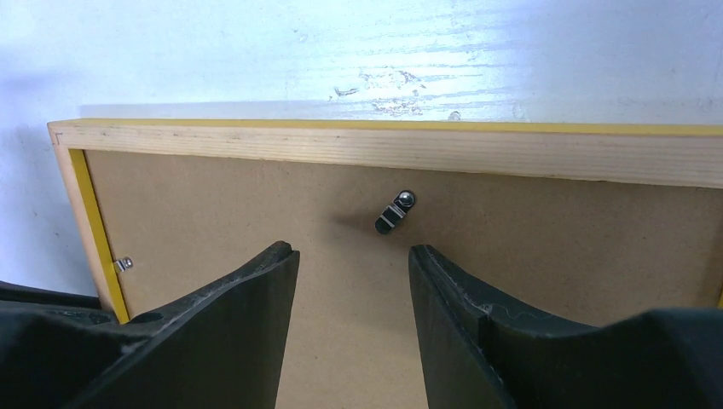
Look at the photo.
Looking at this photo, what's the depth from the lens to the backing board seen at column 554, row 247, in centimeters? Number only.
13.5

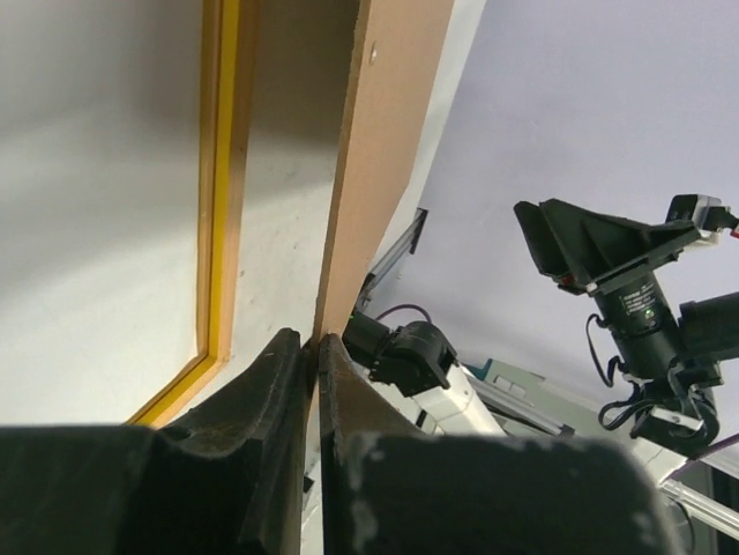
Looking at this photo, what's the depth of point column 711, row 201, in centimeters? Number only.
48.5

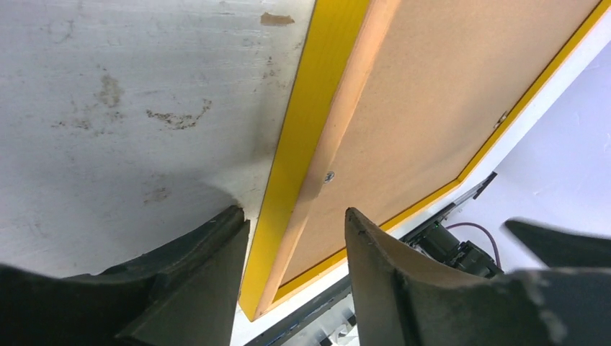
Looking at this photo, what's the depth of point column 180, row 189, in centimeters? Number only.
11.6

